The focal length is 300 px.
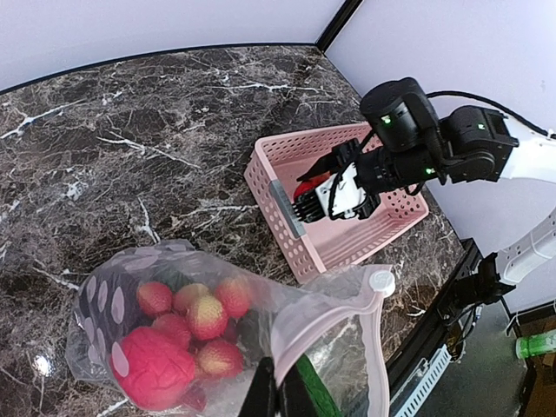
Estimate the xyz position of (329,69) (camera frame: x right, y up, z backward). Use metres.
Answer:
(0.160, 0.380, -0.740)

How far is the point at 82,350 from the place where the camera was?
26.2 cm

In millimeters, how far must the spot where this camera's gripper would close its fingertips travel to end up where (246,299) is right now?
186

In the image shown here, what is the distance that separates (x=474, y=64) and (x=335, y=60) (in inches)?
16.85

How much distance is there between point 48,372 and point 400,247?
2.012 feet

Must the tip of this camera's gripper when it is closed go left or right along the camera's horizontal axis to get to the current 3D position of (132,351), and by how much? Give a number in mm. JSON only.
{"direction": "left", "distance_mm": 110}

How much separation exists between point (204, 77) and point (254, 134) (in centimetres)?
15.9

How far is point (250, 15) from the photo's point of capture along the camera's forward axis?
58.8cm

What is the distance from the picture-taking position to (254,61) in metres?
0.620

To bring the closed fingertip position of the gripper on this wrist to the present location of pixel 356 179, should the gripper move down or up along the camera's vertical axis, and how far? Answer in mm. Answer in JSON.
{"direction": "up", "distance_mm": 92}

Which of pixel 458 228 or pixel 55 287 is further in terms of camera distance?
pixel 458 228

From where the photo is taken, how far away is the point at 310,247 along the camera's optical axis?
0.360 meters

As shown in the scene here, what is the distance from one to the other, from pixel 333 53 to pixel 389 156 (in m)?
0.656

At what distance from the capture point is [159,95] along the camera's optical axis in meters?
0.470

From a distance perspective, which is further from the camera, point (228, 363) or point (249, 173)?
point (249, 173)

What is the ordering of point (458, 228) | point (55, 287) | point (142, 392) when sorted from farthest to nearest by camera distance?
point (458, 228) → point (55, 287) → point (142, 392)

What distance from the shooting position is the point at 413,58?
65.4cm

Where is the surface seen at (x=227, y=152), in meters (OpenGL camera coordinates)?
(-0.071, 0.094, -0.478)

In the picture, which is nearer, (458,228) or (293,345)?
(293,345)

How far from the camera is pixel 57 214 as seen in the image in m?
0.322

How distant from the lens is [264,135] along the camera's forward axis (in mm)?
529

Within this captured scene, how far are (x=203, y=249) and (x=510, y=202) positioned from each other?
724mm

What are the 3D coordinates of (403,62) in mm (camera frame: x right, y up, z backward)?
(355, 395, -677)

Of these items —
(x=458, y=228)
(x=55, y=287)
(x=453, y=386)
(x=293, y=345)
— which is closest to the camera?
(x=293, y=345)

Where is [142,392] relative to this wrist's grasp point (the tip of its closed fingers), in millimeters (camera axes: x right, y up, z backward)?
(-99, -83, -89)

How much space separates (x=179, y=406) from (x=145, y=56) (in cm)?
57.6

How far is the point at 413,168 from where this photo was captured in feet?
1.024
